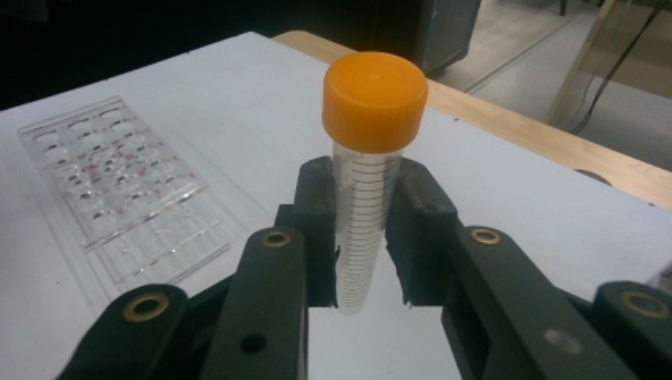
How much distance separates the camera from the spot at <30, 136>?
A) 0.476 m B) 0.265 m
B

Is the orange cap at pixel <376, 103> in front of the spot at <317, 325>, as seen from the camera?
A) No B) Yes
B

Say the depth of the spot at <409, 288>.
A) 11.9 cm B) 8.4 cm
B

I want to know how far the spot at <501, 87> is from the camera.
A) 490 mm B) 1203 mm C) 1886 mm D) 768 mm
C

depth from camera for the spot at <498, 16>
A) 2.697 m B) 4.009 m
A

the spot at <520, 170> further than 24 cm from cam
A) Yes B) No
A

